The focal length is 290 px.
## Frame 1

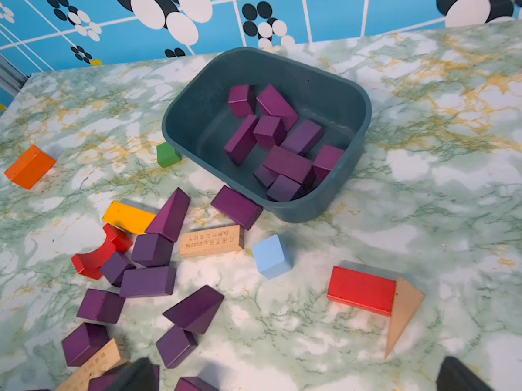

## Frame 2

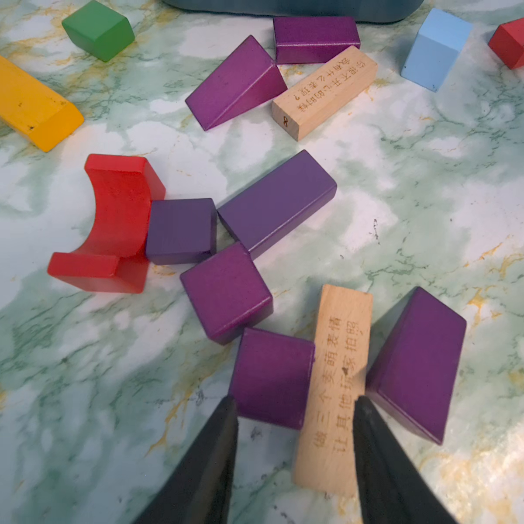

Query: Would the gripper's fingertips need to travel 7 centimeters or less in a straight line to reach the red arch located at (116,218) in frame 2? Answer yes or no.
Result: no
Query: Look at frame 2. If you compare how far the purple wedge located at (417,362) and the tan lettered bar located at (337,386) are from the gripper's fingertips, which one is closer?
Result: tan lettered bar
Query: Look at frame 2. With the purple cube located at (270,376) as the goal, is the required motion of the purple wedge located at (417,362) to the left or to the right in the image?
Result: left
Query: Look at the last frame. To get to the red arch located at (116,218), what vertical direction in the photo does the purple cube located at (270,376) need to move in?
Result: up
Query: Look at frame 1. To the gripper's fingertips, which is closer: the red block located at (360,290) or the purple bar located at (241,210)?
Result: red block
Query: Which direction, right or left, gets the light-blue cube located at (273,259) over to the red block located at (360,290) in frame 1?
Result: right
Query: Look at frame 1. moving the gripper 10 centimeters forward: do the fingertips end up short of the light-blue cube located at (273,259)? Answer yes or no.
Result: yes
